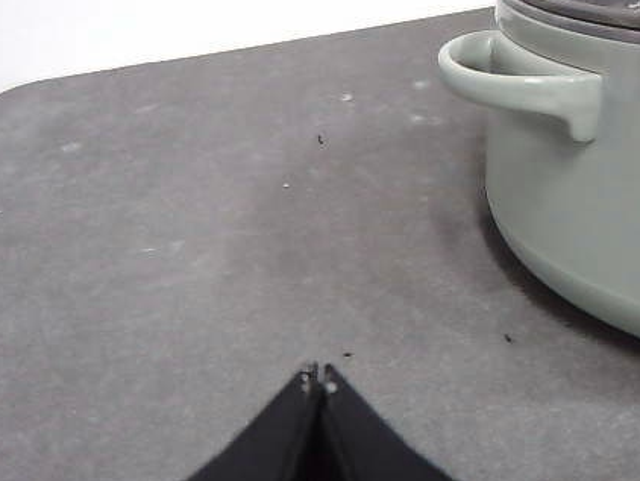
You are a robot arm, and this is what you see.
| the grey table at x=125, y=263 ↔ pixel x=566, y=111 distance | 26.9 centimetres |
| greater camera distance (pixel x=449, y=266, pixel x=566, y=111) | pixel x=449, y=266 |
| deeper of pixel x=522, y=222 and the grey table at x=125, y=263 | the grey table at x=125, y=263 |
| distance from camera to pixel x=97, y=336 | 35.3 centimetres |
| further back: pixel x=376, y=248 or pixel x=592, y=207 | pixel x=376, y=248 |
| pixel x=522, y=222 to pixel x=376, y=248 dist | 9.6 centimetres |
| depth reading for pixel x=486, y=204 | 40.8 centimetres |
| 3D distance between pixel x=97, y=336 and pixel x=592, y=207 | 24.3 centimetres |
